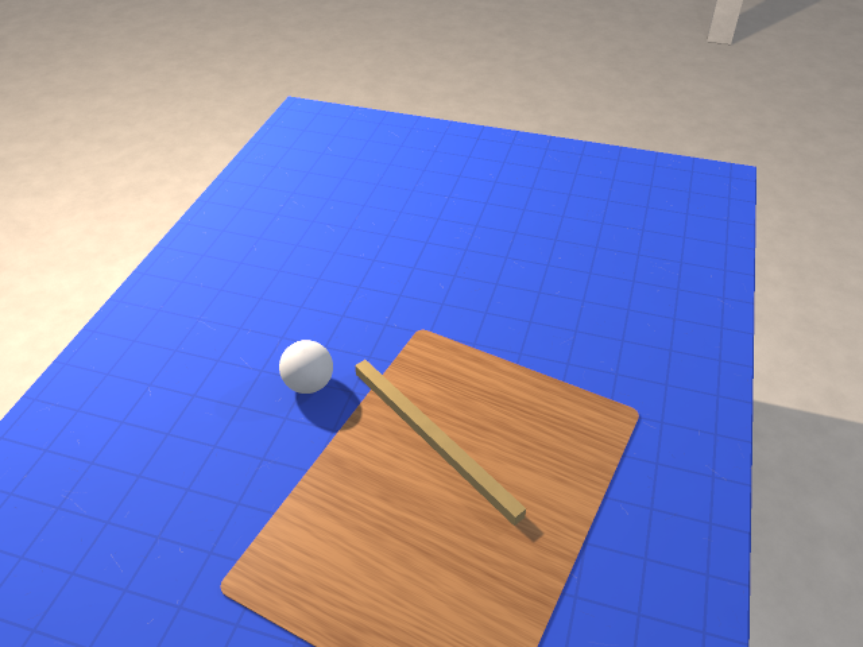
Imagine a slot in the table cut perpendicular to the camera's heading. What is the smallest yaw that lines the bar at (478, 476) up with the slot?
50 degrees
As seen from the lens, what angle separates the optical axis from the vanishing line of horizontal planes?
44 degrees
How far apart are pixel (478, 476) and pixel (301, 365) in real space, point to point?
21.4 centimetres
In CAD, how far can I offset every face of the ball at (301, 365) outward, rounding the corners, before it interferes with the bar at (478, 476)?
2.4 centimetres
